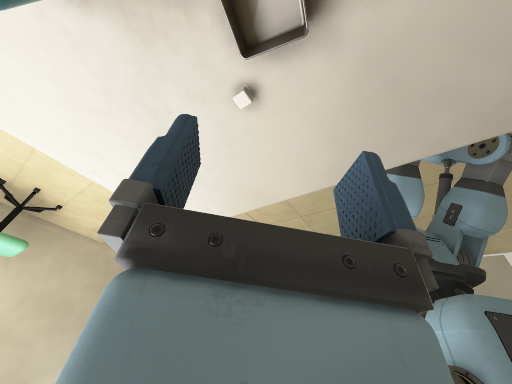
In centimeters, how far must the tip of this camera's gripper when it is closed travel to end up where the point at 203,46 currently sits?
31.9

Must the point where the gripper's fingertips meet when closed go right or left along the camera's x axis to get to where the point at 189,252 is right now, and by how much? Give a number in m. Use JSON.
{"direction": "left", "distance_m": 0.031}

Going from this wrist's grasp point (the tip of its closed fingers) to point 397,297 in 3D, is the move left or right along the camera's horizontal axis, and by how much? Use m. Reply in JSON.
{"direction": "right", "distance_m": 0.031}

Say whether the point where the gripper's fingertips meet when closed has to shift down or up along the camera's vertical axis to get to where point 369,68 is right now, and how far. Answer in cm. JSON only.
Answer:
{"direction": "up", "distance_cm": 18.2}

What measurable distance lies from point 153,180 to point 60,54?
49.8cm

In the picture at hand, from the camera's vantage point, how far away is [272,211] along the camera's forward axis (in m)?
2.088

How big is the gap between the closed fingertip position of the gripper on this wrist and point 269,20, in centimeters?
28.7

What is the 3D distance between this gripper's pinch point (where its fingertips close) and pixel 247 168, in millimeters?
424

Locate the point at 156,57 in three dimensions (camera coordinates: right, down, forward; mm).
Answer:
(-175, -237, 359)

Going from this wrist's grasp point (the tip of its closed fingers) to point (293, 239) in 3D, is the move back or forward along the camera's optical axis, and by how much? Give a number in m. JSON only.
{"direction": "back", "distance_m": 0.062}

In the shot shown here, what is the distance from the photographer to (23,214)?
9.043 ft

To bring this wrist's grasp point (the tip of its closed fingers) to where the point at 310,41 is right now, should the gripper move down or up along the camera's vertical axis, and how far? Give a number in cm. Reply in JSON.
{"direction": "up", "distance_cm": 21.2}

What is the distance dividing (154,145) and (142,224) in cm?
4.4

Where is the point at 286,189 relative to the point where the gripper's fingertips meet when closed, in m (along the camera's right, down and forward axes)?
(0.078, 0.014, 0.471)

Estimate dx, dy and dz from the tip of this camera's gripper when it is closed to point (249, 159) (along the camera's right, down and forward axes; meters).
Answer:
(-0.028, -0.062, 0.394)

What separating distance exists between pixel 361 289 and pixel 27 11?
0.575m

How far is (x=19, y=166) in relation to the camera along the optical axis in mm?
1969

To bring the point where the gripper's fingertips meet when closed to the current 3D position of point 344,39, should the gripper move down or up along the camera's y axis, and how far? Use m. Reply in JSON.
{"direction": "up", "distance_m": 0.210}

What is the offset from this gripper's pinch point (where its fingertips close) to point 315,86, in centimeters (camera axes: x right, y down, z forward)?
(9.5, -16.8, 23.8)

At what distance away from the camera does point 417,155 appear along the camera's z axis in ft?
1.501
